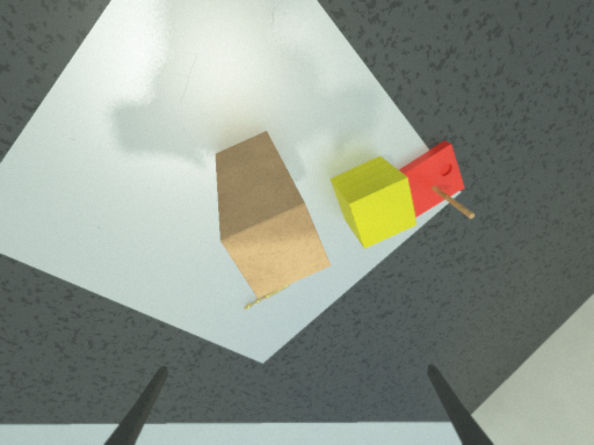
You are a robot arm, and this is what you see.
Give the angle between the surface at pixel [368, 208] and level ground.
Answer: 0°
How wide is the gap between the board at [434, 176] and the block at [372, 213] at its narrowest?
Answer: 4 millimetres
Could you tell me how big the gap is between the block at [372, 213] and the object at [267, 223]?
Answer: 43 millimetres
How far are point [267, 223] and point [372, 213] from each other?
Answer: 141 millimetres
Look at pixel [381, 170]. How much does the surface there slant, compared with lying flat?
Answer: 90°
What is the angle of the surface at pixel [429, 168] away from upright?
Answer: 90°
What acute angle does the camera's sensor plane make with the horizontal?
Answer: 34°
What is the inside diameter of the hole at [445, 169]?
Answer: 14 millimetres
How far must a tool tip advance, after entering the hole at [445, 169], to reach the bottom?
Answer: 4 millimetres
